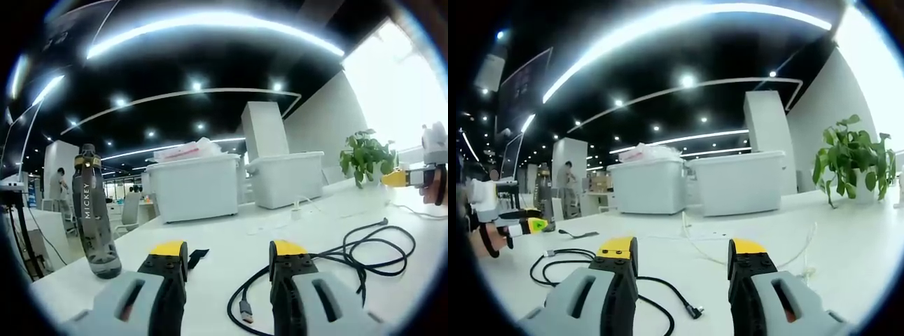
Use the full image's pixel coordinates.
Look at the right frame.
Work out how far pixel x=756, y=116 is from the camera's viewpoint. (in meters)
Maybe 2.529 meters.

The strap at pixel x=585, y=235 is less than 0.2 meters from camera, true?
Nope.

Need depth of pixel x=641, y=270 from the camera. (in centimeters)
Depth: 20.8 centimeters.

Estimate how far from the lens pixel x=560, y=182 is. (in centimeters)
Its depth is about 332.1 centimeters.

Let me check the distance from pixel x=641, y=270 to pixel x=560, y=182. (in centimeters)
I get 495.4 centimeters.

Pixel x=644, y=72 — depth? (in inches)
Its depth is about 90.8 inches.

